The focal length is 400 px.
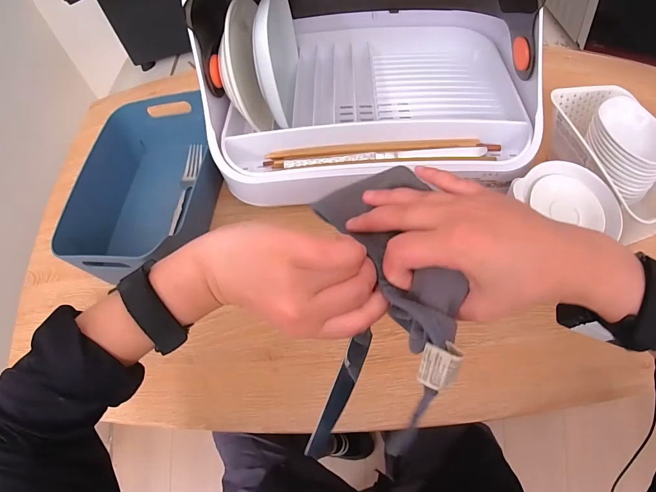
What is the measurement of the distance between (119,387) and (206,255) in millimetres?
114

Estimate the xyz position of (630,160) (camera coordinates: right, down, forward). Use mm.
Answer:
(323, -103, 327)

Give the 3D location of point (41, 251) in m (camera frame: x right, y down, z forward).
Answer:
(-0.456, -0.005, 0.510)

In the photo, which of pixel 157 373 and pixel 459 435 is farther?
pixel 459 435

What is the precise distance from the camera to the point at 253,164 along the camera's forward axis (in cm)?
45.8

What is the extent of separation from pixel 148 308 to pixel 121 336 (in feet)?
0.090

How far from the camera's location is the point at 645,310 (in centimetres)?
17.4

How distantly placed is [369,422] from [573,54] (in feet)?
2.269

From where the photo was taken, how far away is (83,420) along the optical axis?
22.0cm

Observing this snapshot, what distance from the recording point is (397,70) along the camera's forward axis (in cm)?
52.7

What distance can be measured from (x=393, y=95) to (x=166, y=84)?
0.452m

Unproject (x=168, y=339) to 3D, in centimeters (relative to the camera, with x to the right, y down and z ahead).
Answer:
(-10.6, 6.0, 24.0)

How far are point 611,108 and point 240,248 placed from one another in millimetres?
422

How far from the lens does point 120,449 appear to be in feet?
3.639

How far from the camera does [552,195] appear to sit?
348mm

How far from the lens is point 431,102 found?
487 mm

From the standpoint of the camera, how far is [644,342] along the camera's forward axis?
6.77 inches

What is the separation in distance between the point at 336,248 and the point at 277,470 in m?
0.496

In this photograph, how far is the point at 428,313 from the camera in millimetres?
230
